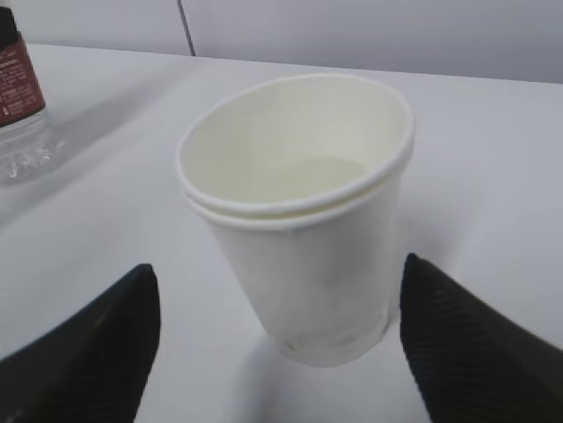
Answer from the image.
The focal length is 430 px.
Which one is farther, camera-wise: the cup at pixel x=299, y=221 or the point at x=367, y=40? Of the cup at pixel x=299, y=221 and the point at x=367, y=40, the one with the larger depth is the point at x=367, y=40.
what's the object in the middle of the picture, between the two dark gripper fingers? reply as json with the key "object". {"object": "white cup"}
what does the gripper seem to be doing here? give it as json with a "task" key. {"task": "reaching in to grab the thing between its fingers"}
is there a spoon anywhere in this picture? no, there's no spoon in view.
